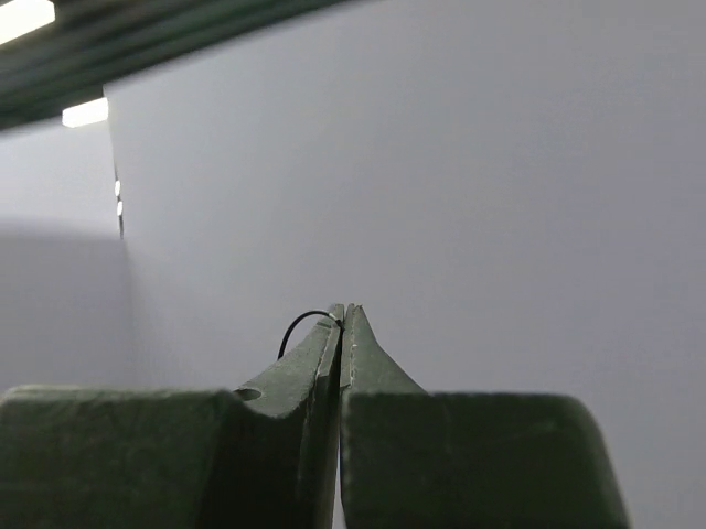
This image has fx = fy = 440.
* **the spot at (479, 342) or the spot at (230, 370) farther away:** spot at (230, 370)
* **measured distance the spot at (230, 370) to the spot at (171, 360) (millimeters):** 148
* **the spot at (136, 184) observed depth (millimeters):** 854
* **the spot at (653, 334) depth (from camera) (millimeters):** 500
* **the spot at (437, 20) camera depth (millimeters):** 562
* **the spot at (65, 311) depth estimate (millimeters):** 852
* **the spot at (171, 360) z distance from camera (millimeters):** 839
